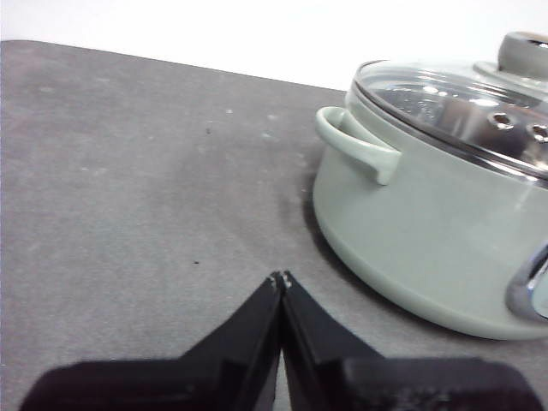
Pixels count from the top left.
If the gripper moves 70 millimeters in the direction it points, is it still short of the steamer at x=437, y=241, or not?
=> Yes
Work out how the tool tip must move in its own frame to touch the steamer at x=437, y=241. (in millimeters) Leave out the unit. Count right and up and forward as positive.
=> [97, -33, 104]
